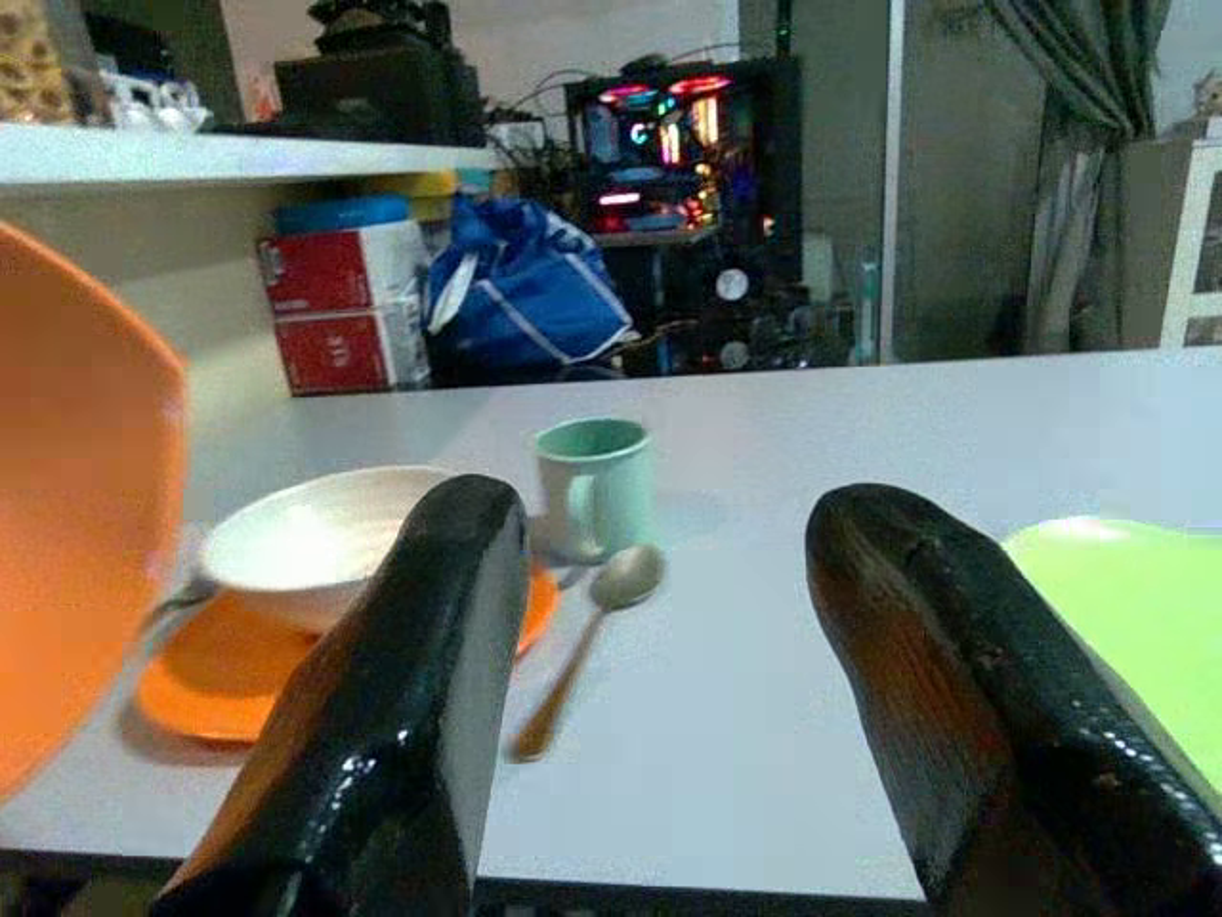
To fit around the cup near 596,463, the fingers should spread 0.071 metres.
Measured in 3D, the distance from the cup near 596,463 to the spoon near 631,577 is 0.075 metres.
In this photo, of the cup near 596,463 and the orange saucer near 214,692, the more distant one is the cup.
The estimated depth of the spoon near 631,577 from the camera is 0.486 metres.
